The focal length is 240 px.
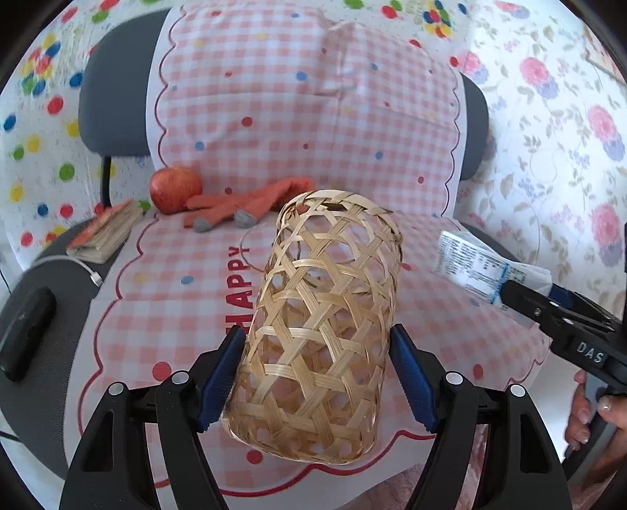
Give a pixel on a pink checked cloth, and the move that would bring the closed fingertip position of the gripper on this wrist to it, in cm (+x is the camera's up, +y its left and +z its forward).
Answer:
(176,297), offset (0.9, 11.9, 5.1)

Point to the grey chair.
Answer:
(114,102)

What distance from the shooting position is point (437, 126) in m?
0.364

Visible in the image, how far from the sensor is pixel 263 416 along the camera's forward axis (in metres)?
0.071

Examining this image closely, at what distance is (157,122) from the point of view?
0.243m

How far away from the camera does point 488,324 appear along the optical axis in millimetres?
225

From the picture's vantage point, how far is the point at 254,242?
254mm

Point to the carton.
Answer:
(474, 267)

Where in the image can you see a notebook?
(105,232)

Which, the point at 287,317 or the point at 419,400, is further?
the point at 287,317

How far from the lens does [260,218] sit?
295 millimetres

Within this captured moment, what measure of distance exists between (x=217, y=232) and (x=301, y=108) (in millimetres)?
205

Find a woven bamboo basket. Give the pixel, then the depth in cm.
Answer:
(317, 334), 8.4 cm

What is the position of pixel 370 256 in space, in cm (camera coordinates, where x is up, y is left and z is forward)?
(0.5, -2.5, 11.2)

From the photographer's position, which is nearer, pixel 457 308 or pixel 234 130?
pixel 457 308

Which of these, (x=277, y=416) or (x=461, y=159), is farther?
(x=461, y=159)

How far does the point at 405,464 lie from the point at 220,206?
1.079ft

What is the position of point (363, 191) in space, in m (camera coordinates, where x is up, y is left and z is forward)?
(0.136, -0.084, 0.412)

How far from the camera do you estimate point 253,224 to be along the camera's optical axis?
0.919 ft

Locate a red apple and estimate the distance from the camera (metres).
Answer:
[175, 189], 0.271 metres

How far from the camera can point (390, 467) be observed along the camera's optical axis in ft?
0.377

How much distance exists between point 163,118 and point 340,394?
1.242 feet

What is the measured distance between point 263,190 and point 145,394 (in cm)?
29.6
